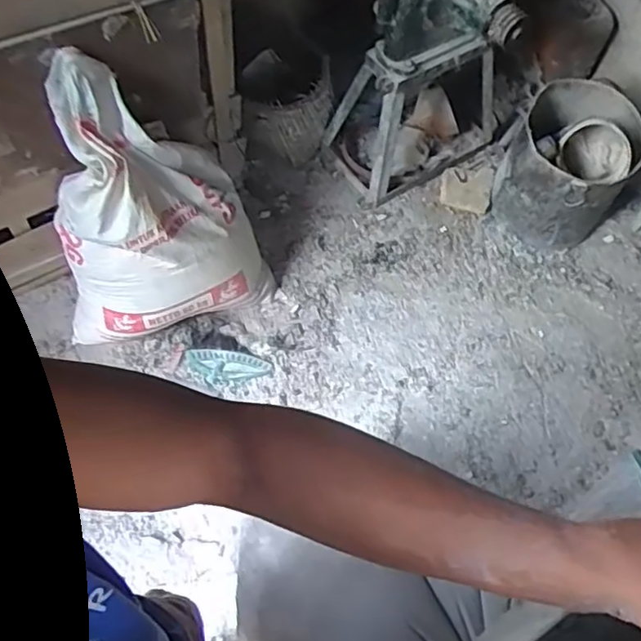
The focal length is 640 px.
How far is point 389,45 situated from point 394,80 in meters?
0.083

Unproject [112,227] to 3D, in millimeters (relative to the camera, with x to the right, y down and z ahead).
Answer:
(-412, -184, 1272)

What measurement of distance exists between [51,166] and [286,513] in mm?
1144

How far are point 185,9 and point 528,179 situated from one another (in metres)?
0.963

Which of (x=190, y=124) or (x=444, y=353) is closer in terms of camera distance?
(x=190, y=124)

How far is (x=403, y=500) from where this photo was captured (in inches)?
13.87

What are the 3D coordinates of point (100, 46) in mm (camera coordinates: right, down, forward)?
(-403, -503, 1181)

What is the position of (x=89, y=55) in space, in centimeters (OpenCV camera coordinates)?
(-42.0, -48.1, 117.2)

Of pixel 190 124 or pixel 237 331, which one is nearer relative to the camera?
pixel 190 124

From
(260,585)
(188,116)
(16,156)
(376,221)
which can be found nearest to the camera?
(260,585)

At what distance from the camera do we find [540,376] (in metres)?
1.648

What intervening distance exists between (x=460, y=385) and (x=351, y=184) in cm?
66.2

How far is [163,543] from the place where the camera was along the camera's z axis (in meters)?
1.356

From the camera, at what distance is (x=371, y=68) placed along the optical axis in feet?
5.328

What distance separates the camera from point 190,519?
138.4 centimetres

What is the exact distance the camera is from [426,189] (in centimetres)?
189.2

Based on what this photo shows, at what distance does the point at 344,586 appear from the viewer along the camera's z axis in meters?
0.882

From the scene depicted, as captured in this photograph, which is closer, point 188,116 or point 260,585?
point 260,585

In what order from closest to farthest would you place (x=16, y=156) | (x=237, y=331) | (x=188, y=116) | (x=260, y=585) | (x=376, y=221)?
1. (x=260, y=585)
2. (x=16, y=156)
3. (x=188, y=116)
4. (x=237, y=331)
5. (x=376, y=221)

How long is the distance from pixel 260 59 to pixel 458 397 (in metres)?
1.122

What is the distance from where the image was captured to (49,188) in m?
1.344

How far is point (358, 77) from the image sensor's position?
1.675m

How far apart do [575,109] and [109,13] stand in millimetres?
1217
